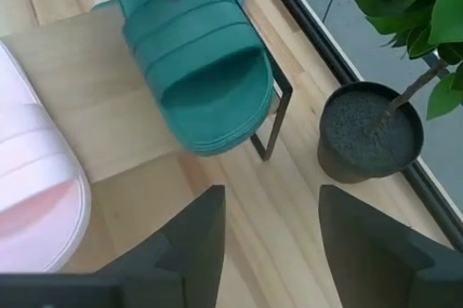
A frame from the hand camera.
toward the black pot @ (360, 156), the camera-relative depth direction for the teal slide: farther
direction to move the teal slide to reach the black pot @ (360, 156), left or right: right
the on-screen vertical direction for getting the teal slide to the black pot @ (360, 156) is down
